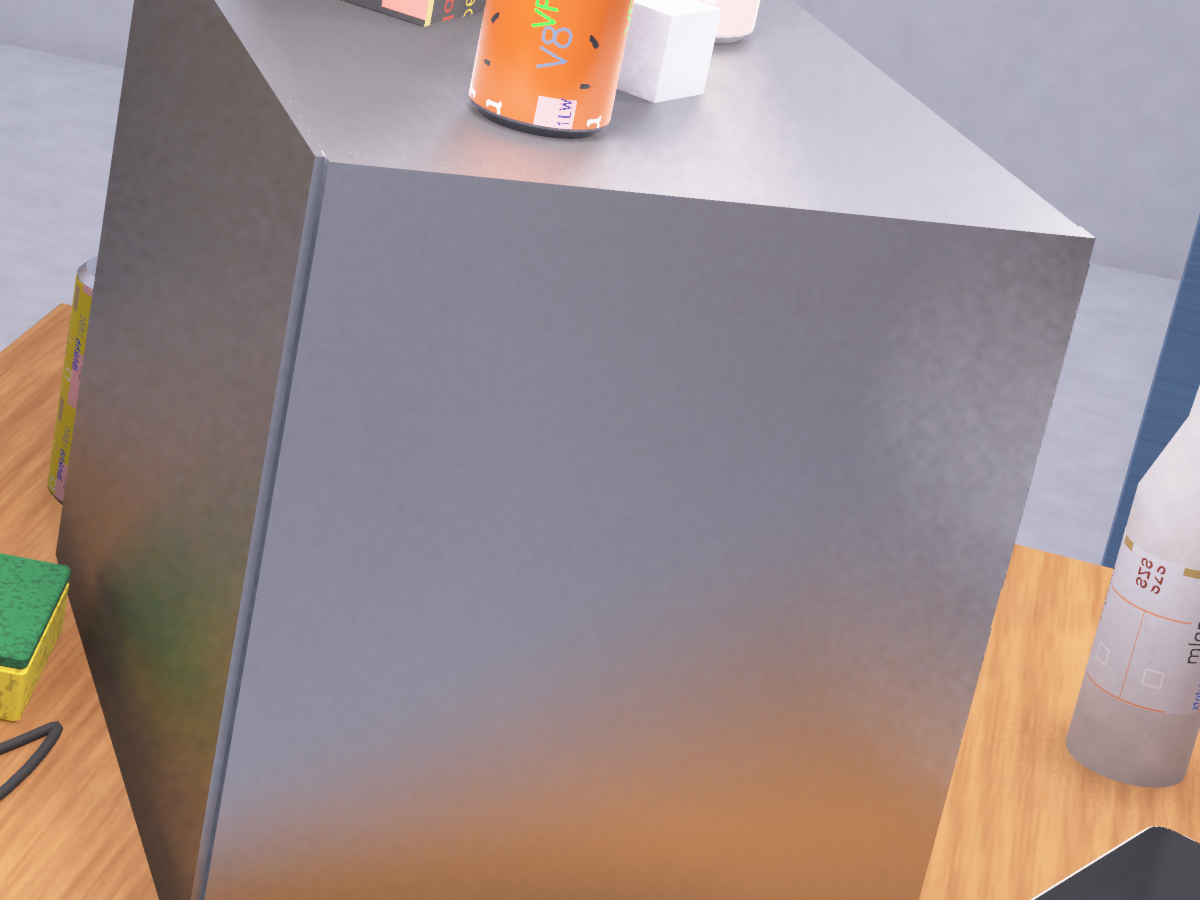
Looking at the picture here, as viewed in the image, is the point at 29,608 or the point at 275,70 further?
the point at 29,608

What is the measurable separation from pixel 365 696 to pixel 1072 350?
130.84 inches

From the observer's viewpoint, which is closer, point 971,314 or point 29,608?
point 971,314

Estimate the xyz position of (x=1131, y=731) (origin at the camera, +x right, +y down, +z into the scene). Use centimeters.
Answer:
(25.3, 13.4, 142.8)

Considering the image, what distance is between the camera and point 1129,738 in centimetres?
142.9

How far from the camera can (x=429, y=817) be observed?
1126mm

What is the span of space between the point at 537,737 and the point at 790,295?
0.634 feet

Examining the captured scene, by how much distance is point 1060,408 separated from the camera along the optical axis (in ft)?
13.354

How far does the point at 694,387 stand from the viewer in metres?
1.084

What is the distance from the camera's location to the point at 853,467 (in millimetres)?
1117

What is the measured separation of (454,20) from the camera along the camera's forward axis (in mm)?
1226

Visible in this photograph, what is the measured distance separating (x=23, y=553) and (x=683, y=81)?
446 mm

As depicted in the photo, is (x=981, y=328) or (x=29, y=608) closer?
(x=981, y=328)

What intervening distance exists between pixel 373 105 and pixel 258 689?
215 millimetres

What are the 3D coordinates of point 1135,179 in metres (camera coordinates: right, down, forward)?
(0.843, -0.426, 4.713)

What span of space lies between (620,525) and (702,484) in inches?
1.33

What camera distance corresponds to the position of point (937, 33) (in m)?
4.642

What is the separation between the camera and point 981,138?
4.699 metres

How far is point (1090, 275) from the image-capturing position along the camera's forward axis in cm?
469.9

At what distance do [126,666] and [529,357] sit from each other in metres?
0.293

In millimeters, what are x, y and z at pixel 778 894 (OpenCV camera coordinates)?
(71, 176, 1188)
